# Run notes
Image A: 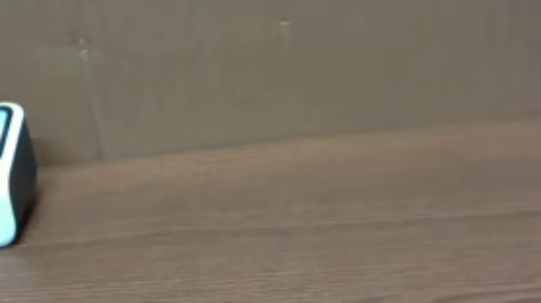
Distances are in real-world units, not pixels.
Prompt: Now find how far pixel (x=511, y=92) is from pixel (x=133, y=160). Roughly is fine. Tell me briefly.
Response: approx 354 millimeters

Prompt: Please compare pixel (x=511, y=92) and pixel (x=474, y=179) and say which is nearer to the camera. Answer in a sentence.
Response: I'd say pixel (x=474, y=179).

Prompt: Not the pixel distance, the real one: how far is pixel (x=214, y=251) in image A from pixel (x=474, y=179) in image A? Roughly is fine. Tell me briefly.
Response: approx 212 millimeters

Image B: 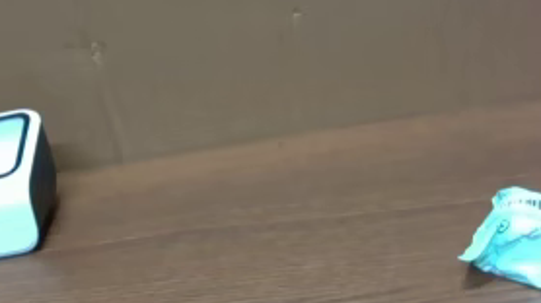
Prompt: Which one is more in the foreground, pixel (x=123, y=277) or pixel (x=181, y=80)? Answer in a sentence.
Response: Pixel (x=123, y=277) is nearer.

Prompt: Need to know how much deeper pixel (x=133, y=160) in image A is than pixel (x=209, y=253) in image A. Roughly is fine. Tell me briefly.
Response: Just about 165 millimeters.

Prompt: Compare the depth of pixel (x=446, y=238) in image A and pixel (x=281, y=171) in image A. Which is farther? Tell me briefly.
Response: Looks like pixel (x=281, y=171) in image A.

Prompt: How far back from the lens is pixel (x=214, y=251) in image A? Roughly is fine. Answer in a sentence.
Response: Its depth is about 462 millimeters.

